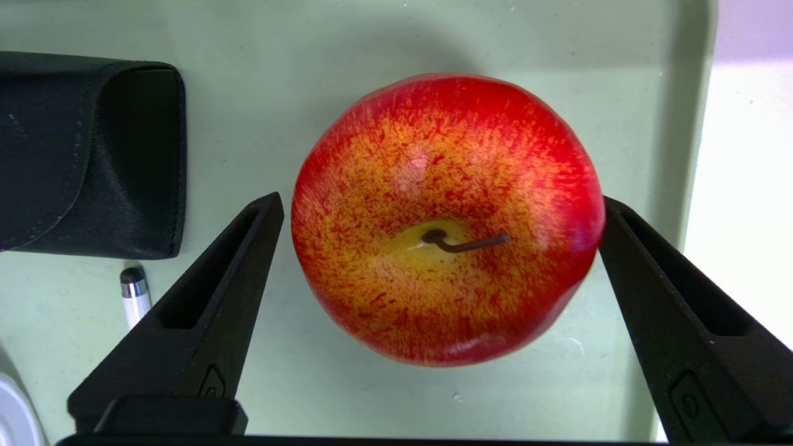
[INFO] the apple breadth: 6.5 cm.
[INFO] distance between the apple @ (450, 212) and the tray @ (279, 61): 9.5 cm.
[INFO] the apple depth estimate: 8.5 cm.
[INFO] measured depth of the tray: 14.1 cm.
